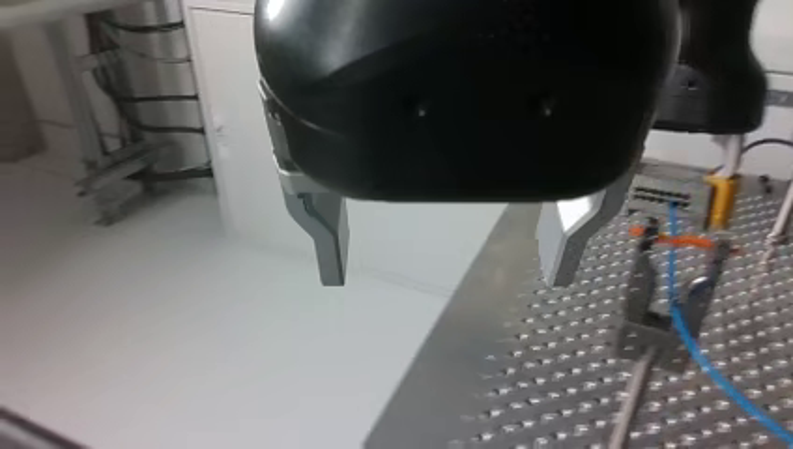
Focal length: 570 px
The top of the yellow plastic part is 14.7 centimetres above the work surface.
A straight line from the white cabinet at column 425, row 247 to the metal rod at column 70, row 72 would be 113.7 centimetres long.
